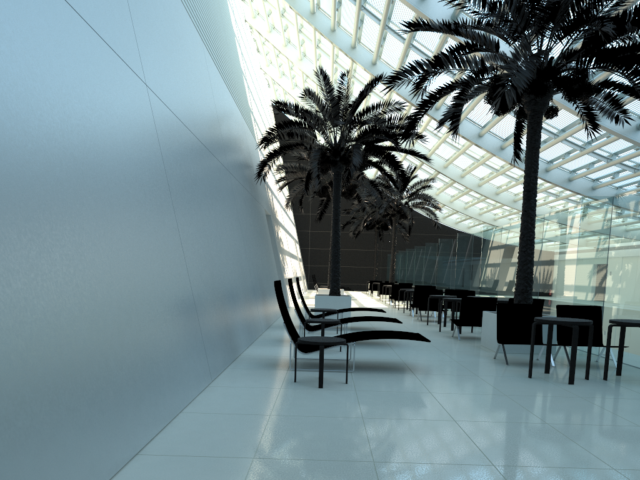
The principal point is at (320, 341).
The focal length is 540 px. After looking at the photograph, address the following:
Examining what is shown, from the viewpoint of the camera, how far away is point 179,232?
603 centimetres

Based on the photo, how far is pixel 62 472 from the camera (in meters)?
2.77

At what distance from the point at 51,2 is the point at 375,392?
437cm

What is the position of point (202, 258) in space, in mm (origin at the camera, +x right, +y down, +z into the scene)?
(-1493, -1057, 6943)

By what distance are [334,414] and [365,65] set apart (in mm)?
18839

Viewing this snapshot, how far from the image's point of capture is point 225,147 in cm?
1100

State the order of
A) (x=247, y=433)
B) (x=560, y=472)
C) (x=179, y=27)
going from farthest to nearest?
(x=179, y=27) > (x=247, y=433) > (x=560, y=472)

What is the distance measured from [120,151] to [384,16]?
14866mm

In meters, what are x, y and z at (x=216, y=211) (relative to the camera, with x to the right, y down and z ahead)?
(-1.62, -2.04, 8.56)

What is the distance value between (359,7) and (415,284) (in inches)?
484

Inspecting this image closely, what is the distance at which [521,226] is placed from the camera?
31.5 feet

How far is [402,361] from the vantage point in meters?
8.08

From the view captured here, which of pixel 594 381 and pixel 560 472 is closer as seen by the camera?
pixel 560 472

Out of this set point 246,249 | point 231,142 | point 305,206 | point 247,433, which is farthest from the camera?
point 305,206

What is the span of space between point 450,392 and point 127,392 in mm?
3586

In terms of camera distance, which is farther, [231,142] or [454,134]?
[231,142]

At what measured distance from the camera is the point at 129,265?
4272 millimetres

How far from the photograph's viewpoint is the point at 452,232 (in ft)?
129

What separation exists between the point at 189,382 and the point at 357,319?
5050 millimetres

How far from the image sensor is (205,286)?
22.4 ft

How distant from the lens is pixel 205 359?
609cm

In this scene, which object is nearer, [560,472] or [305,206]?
[560,472]

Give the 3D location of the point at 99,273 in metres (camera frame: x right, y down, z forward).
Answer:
(-1.49, -0.46, 3.68)
